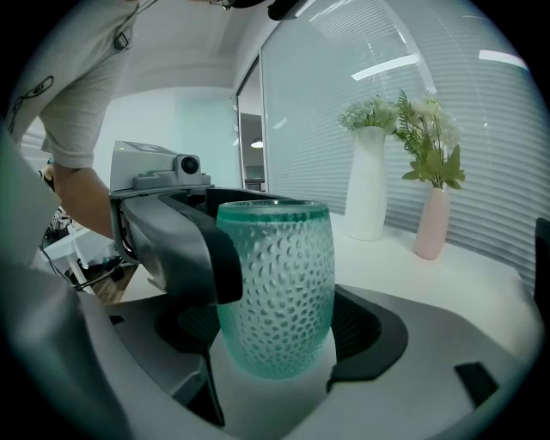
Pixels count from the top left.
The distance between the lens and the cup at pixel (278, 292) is 0.049 metres.
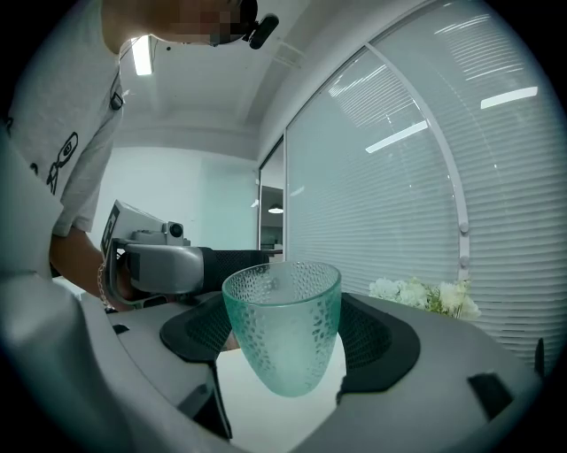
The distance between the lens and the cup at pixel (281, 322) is 0.054 metres.
